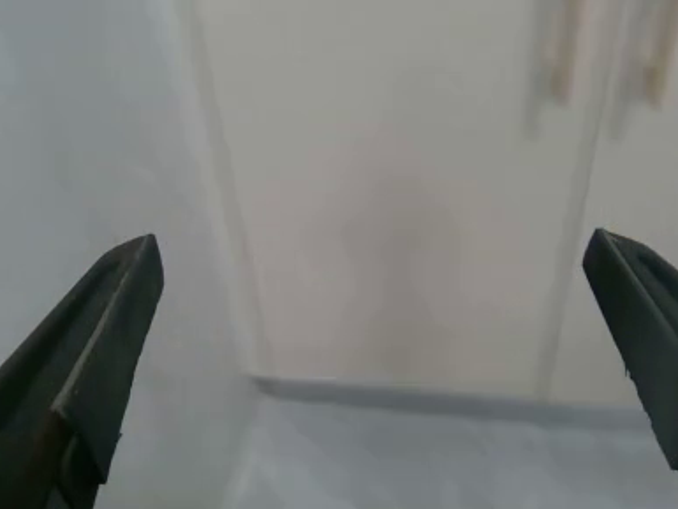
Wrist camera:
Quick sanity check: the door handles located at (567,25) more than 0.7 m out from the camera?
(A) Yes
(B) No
(B)
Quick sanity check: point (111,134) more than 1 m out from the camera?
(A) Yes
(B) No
(B)
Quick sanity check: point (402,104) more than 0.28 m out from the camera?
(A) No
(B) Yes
(B)
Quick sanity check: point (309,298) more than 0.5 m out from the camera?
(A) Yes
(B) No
(A)
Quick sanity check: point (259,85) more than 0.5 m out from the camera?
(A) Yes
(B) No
(A)
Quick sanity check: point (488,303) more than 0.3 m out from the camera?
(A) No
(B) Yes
(B)
